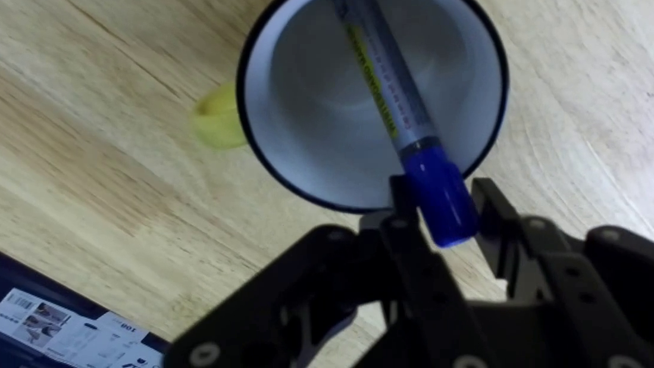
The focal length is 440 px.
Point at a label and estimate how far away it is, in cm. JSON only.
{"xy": [84, 342], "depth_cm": 65.1}
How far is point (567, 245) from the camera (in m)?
0.117
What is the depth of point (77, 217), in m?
0.277
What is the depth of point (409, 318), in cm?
8.5
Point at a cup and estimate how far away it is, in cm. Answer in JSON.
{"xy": [317, 137], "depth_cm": 20.3}
